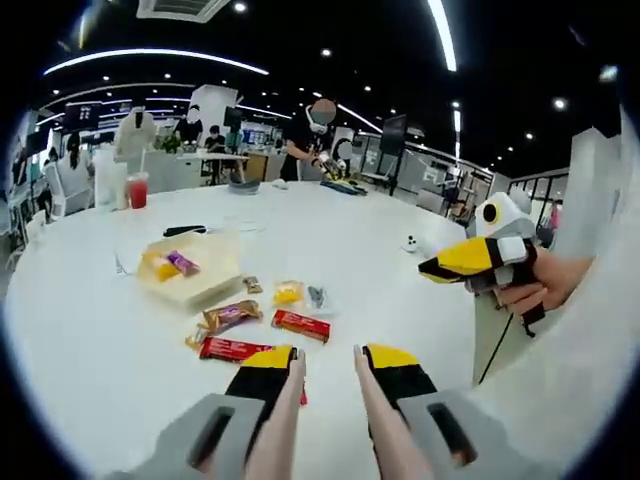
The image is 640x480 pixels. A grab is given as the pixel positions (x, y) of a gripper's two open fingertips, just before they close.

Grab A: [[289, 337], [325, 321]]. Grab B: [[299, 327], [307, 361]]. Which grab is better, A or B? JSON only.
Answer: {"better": "A", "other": "finger_hits_object"}

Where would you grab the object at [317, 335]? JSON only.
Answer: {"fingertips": [[287, 336], [300, 314]]}

